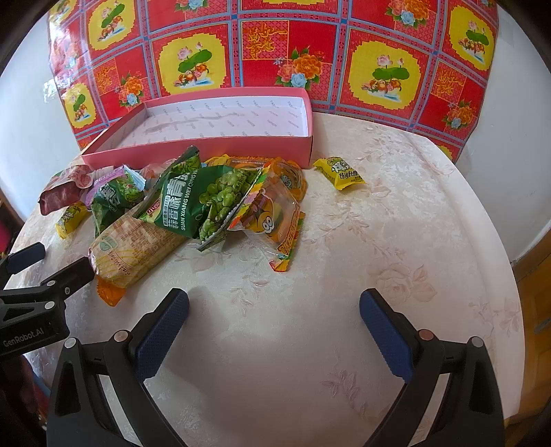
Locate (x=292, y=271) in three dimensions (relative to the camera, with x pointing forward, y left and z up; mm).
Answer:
(127, -10, -25)

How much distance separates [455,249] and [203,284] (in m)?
0.196

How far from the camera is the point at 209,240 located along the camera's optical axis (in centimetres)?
11.5

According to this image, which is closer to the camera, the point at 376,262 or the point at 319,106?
the point at 376,262

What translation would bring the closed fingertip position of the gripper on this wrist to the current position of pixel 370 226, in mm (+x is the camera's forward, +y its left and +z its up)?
(19, -70, 39)

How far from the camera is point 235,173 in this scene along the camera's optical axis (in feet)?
0.398

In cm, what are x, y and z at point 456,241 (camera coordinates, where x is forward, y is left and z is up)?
(13.5, -15.8, -1.0)

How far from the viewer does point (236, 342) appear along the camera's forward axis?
10.1 cm

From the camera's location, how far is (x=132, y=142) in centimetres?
23.4

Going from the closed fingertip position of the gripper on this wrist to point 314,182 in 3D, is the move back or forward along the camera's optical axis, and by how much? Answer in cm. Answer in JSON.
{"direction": "forward", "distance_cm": 4.9}

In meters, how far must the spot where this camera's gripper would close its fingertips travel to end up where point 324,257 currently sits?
0.036

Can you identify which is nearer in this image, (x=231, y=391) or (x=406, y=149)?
(x=231, y=391)

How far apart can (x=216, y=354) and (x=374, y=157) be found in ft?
0.765

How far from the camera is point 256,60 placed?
0.233 metres

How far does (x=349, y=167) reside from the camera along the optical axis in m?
0.167

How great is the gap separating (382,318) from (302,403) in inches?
2.35

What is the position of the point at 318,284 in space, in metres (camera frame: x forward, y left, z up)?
(0.122, -0.026, -0.032)

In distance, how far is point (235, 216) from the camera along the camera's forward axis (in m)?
0.107

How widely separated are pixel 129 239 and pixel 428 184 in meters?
0.270

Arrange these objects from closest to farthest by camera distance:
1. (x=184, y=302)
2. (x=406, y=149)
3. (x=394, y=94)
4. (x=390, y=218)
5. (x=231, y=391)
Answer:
(x=231, y=391)
(x=184, y=302)
(x=390, y=218)
(x=406, y=149)
(x=394, y=94)

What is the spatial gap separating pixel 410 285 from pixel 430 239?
0.165ft

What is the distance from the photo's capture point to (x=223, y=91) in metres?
0.272

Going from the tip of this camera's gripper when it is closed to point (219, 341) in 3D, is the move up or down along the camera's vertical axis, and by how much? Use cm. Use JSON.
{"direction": "down", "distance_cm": 2.4}

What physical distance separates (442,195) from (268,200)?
18.8 cm

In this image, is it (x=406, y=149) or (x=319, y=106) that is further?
(x=319, y=106)

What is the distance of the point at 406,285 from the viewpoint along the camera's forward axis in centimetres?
11.8

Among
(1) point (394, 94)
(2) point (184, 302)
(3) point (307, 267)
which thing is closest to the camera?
(2) point (184, 302)
